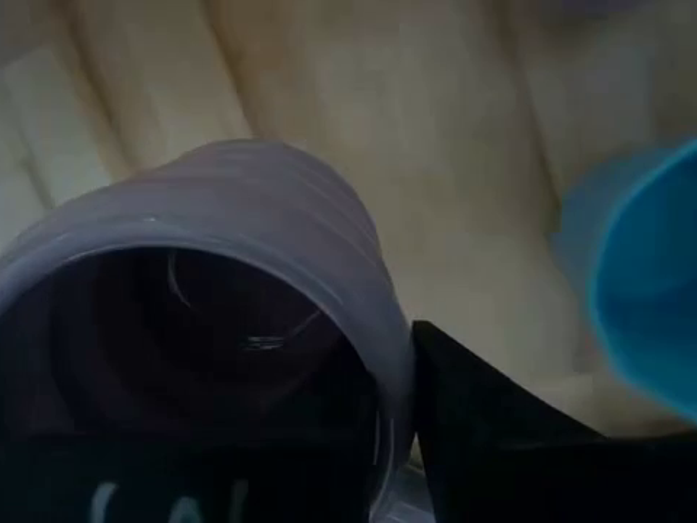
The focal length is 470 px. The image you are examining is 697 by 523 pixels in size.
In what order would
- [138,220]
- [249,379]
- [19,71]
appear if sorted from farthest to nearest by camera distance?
1. [19,71]
2. [249,379]
3. [138,220]

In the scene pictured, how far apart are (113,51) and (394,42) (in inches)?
6.19

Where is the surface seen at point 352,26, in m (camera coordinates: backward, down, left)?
(-0.234, -0.117, -0.002)

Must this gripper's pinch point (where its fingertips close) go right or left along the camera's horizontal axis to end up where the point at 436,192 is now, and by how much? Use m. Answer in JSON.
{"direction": "right", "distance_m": 0.034}

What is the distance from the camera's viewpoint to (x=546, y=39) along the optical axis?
8.54 inches

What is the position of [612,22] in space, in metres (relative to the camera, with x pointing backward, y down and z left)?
(-0.209, -0.108, -0.119)

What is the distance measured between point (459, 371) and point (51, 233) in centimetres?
7.2

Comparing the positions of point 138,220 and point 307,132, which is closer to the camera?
point 138,220

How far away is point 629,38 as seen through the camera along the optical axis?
0.209m

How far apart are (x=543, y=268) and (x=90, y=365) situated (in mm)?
206

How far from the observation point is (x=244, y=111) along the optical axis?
25.6cm

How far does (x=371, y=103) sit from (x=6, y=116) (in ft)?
0.736

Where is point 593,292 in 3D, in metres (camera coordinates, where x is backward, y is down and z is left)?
(-0.146, 0.010, -0.077)

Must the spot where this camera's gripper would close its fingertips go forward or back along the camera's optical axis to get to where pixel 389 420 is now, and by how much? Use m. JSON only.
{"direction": "back", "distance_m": 0.027}

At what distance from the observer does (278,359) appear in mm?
144

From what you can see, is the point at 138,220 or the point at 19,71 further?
the point at 19,71

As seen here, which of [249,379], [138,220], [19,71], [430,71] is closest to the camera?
[138,220]

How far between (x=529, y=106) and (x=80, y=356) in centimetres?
21.2

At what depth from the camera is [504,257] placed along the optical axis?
0.243 meters

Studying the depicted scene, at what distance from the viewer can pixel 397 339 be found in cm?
8.5

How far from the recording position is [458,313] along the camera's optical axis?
255mm

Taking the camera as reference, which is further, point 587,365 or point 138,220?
point 587,365

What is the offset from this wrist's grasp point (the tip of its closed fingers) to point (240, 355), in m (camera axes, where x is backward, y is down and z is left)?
(-0.036, 0.009, 0.045)

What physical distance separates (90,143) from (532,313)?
0.884 feet

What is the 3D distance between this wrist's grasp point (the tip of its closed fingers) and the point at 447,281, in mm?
149

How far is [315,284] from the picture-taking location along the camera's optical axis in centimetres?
7.9

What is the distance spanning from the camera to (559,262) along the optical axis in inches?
9.33
